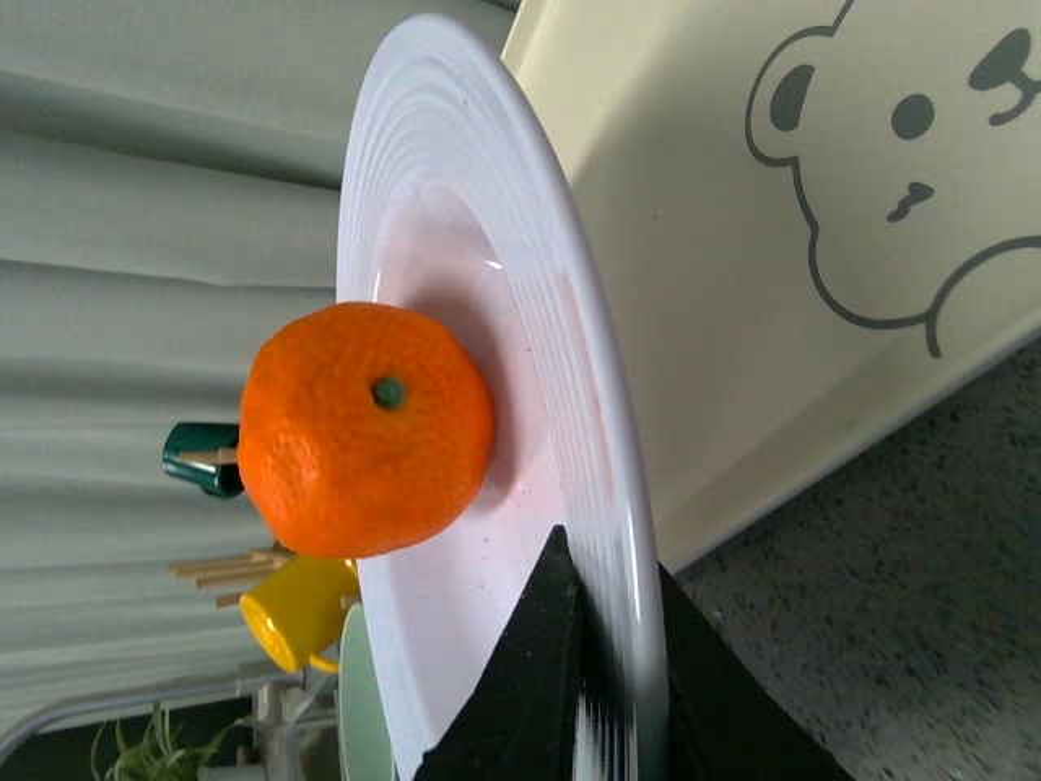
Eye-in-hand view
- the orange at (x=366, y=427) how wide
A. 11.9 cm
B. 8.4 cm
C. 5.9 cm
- C.
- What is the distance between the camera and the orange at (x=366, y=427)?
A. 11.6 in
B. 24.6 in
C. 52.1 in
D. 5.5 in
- D.
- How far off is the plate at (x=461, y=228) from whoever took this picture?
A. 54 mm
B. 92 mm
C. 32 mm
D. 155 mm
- D.
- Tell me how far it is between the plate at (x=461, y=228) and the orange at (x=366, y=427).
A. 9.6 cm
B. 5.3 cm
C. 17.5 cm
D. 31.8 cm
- B.
